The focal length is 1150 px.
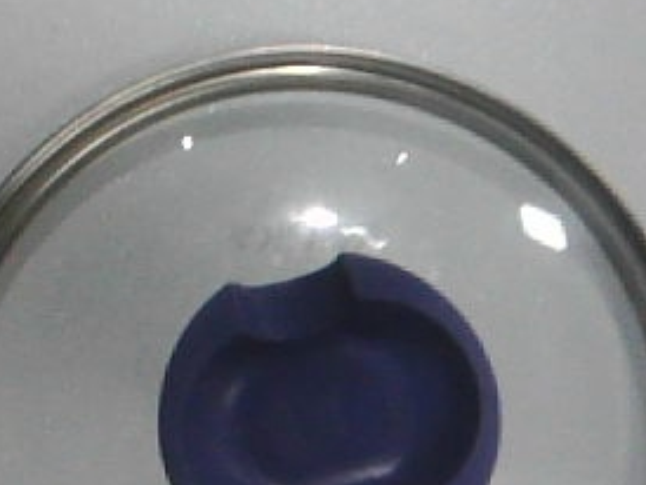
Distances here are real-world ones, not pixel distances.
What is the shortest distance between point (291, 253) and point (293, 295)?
56 millimetres

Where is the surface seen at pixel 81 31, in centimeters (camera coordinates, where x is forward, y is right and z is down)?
(27.8, -5.7, -5.0)

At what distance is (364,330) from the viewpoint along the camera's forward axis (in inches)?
8.46

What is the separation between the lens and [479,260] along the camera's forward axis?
10.72 inches

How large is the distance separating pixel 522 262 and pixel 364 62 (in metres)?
0.061

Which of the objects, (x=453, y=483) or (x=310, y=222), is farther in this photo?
(x=310, y=222)

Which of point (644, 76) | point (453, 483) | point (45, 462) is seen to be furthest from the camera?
point (644, 76)

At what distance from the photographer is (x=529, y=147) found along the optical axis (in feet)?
0.902

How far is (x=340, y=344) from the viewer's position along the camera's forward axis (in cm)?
21.6

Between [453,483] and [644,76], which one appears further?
[644,76]

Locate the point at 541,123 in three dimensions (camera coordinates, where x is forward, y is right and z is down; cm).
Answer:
(27.6, 5.2, -2.8)

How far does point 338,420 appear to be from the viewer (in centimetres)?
21.4

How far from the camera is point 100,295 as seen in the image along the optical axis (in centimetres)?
26.5

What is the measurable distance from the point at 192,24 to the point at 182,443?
4.61 inches

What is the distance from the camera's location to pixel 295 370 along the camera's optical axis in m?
0.215

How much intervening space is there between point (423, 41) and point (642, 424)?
0.345 feet

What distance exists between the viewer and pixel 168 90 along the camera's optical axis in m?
0.273

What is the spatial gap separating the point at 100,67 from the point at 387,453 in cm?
12.1

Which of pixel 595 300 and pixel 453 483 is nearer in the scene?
pixel 453 483

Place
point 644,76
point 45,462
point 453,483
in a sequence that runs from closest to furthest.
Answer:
point 453,483 → point 45,462 → point 644,76

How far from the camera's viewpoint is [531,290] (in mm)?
272

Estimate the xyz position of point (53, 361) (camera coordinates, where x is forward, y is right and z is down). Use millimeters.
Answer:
(262, -61, 27)

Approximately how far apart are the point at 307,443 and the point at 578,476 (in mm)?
82
